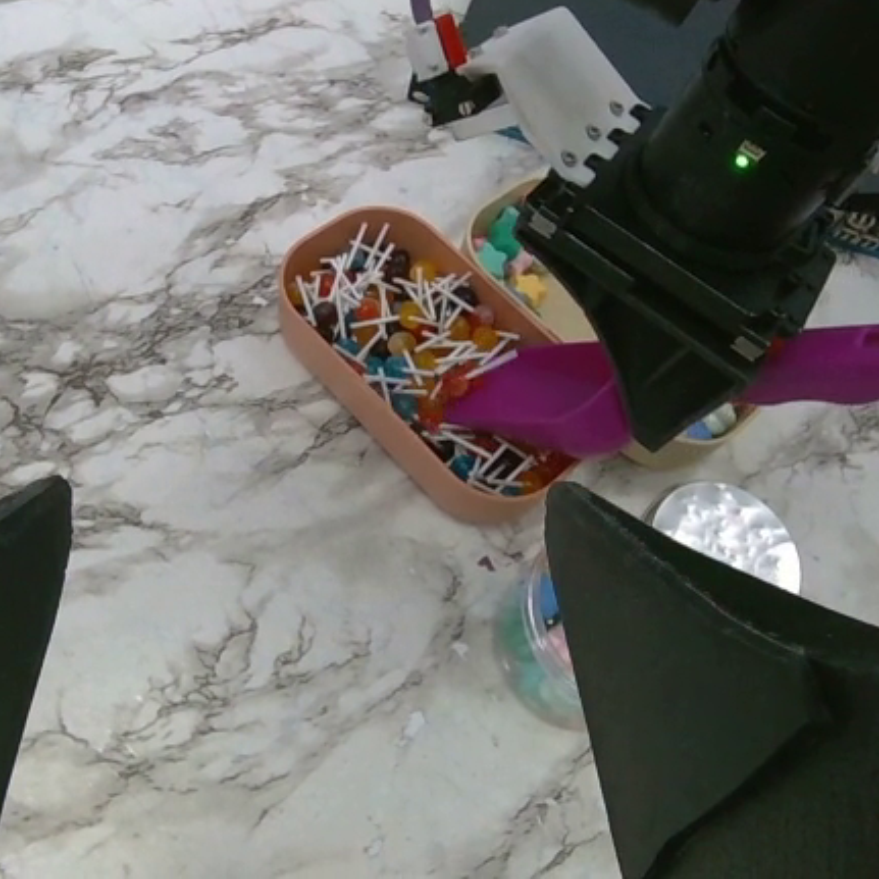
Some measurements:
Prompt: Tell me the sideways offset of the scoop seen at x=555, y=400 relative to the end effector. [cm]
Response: 10.7 centimeters to the right

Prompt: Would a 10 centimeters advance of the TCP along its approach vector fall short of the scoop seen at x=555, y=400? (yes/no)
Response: yes

